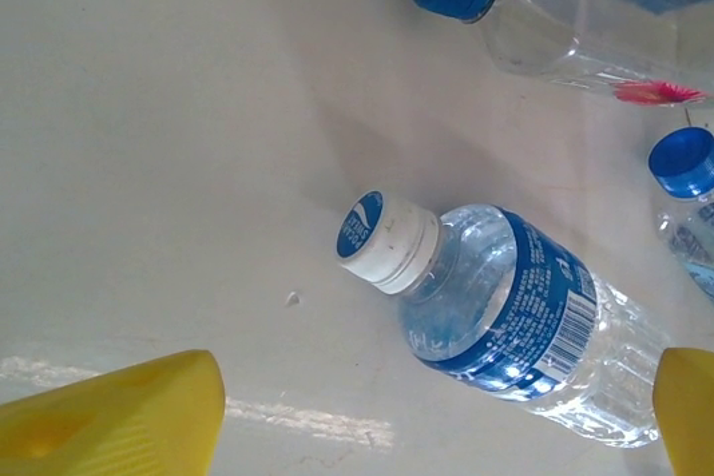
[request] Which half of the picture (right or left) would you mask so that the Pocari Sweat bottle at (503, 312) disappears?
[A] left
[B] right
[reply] B
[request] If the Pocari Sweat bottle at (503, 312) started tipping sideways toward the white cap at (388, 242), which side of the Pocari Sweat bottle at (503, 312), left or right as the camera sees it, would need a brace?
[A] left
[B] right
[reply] A
